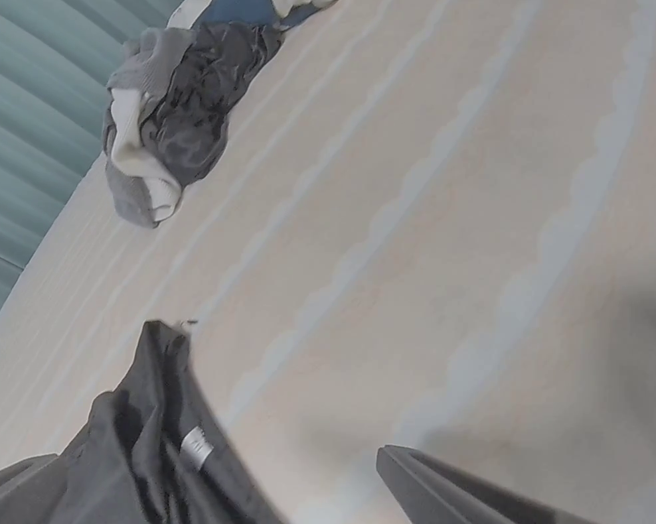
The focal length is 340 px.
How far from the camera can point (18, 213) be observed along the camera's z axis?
46.48 inches

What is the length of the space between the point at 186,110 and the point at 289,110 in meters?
0.131

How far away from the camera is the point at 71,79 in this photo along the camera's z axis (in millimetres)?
1114

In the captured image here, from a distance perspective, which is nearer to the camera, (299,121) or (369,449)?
(369,449)

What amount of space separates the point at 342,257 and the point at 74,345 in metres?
0.351

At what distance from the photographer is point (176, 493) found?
5.67 inches

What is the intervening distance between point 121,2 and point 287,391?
172.8 cm

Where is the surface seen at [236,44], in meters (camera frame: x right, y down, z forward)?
(-0.099, -0.281, 0.394)

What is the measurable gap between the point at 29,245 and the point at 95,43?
1031 millimetres

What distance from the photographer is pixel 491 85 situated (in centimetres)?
18.6

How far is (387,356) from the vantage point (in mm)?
144

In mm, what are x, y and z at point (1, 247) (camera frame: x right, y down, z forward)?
(-1555, -101, 1179)

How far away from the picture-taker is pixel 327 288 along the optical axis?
0.591 ft

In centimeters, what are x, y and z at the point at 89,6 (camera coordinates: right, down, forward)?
(-90.2, -113.4, 103.3)

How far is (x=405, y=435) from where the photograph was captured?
0.124 metres

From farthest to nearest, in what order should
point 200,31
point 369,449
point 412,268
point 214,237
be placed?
point 200,31 → point 214,237 → point 412,268 → point 369,449

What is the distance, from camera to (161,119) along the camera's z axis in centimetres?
33.0

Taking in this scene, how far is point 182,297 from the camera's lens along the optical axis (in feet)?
0.816

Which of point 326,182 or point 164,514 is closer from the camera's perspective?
point 164,514

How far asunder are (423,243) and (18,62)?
1.717 m

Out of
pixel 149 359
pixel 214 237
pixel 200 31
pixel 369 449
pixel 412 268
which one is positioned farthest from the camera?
pixel 200 31

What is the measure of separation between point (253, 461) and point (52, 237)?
1.163 meters

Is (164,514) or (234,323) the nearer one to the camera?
(164,514)
